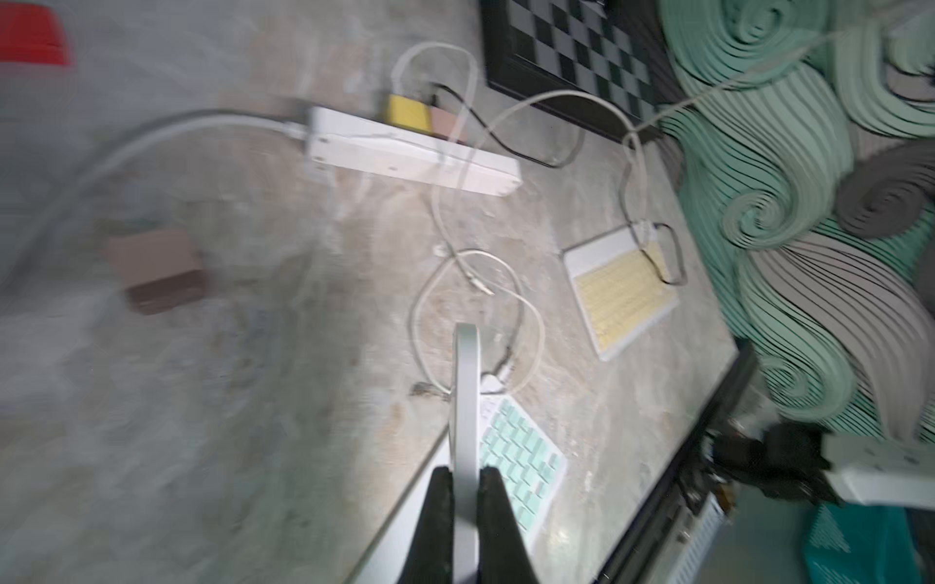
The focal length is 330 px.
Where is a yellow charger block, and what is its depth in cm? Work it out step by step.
Location: (407, 112)
Endpoints: (387, 108), (430, 119)
Size in the image = sqrt((430 - 387)^2 + (119 - 108)^2) = 44 px
Actual size ≈ 4.4 cm
Distance from the camera = focal length * actual size / size in the image = 330 * 4.4 / 44 = 33.0 cm
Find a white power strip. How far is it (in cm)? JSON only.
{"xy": [355, 142], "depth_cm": 28.4}
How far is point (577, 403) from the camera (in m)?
0.415
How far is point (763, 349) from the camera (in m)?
0.695
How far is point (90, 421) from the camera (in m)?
0.205
